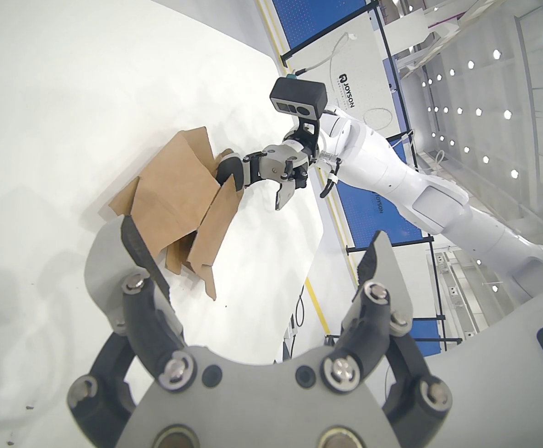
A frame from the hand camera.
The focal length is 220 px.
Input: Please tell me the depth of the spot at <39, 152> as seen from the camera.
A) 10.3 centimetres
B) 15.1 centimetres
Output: B
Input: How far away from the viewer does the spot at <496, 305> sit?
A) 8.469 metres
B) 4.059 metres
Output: B
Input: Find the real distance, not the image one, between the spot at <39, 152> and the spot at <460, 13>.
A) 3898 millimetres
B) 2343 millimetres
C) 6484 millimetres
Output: C
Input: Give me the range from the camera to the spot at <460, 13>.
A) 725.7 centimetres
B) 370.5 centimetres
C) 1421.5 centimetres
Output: B
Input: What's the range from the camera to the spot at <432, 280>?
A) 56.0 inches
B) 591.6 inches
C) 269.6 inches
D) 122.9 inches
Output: D
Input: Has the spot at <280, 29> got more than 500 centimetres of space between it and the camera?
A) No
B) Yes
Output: A
